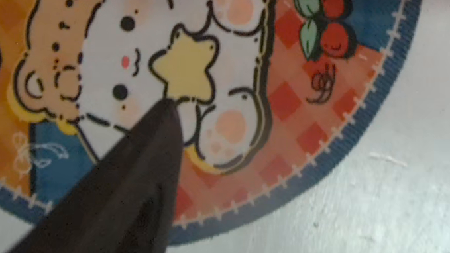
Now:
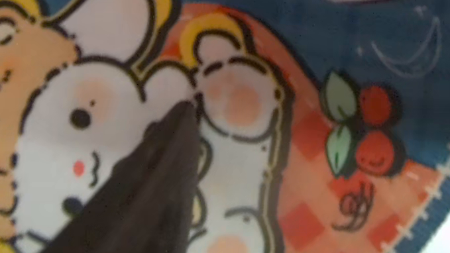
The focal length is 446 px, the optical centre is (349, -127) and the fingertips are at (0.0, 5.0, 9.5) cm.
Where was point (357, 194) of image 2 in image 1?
[323, 73]
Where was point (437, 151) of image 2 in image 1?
[379, 36]
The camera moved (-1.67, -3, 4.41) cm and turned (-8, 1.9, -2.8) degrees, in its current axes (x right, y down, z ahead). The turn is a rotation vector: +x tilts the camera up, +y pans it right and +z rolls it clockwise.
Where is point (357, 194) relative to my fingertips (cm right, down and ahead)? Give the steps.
Match in image 1: (323, 73)
Lens distortion: small
Corrected for the turn = (323, 73) rotated by (8, -1.9, 2.8) degrees = (302, 1)
Disparity in y = 1 - 194 = -193 px
Pixels from centre = 1 - (-127) = 128 px
Depth = (focal length * move down - pixels from centre * move ahead) / disparity = (446 * (-3) - 128 * 4.41) / (-193) = (-1338 - 564.48) / (-193) = -1902.48 / (-193) = 9.9 cm
Right of the camera: about 0.2 cm
Down from the camera: about 6.6 cm
From the fingertips = (right, down, depth) - fingertips = (0.2, 6.6, 9.9) - (0.0, 5.0, 9.5) = (0.2, 1.6, 0.4) cm
Between the fingers? maybe
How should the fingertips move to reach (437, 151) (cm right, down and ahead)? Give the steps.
Match in image 1: (379, 36)
Lens distortion: small
Corrected for the turn = (379, 36) rotated by (8, -1.9, 2.8) degrees = (357, -31)
Disparity in y = -31 - 151 = -182 px
Pixels from centre = -31 - (-127) = 96 px
Depth = (focal length * move down - pixels from centre * move ahead) / disparity = (446 * (-3) - 96 * 4.41) / (-182) = (-1338 - 423.36) / (-182) = -1761.36 / (-182) = 9.7 cm
Right of the camera: about 1.9 cm
Down from the camera: about 5.6 cm
From the fingertips = (right, down, depth) - fingertips = (1.9, 5.6, 9.7) - (0.0, 5.0, 9.5) = (1.9, 0.6, 0.2) cm
Between the fingers? yes
